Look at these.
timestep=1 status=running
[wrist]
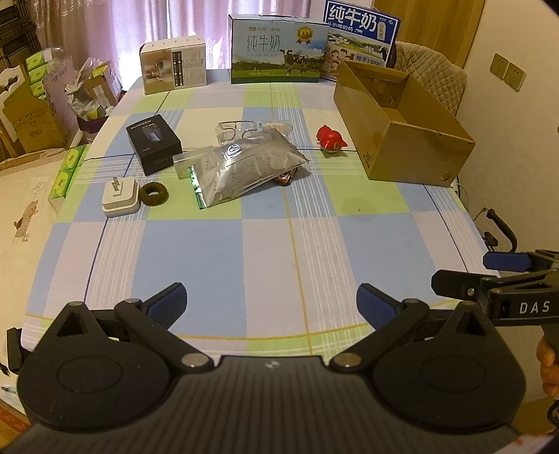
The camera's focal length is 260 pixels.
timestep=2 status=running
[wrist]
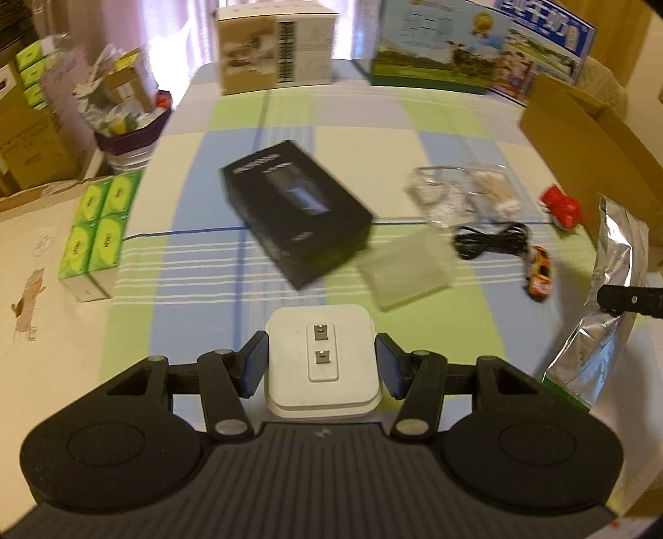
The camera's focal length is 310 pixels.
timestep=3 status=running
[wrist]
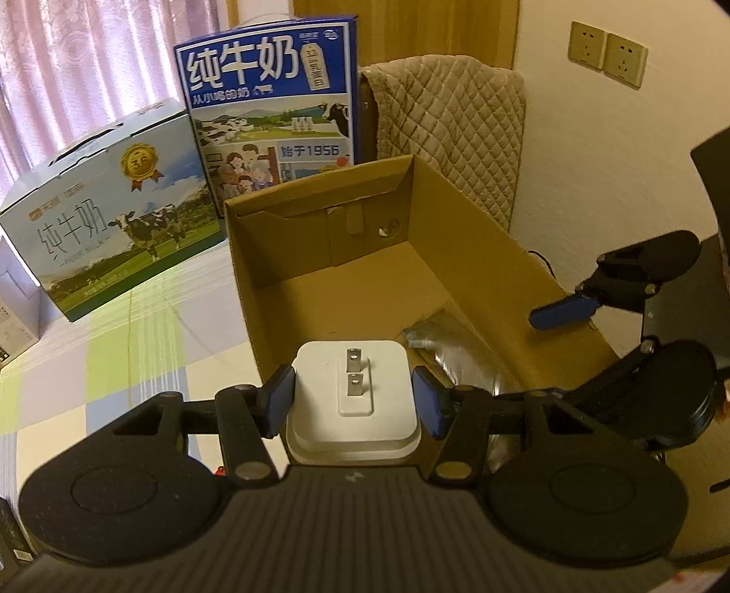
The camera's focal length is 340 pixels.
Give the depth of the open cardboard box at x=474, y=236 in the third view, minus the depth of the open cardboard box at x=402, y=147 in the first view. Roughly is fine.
-92 millimetres

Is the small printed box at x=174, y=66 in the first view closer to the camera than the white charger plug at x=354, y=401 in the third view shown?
no

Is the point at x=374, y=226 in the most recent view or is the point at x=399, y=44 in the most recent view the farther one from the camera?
the point at x=399, y=44 in the most recent view

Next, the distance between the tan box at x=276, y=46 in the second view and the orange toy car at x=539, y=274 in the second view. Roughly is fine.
459 millimetres

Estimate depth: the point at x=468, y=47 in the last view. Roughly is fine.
519 millimetres

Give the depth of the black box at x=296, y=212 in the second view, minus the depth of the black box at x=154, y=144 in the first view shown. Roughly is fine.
-174 millimetres

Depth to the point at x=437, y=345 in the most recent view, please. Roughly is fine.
330 millimetres

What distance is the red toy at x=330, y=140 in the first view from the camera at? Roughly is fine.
475 millimetres

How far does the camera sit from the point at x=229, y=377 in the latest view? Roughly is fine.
325 millimetres

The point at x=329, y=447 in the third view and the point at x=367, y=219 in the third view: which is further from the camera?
the point at x=367, y=219 in the third view

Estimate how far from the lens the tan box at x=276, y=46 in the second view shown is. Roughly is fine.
376 millimetres

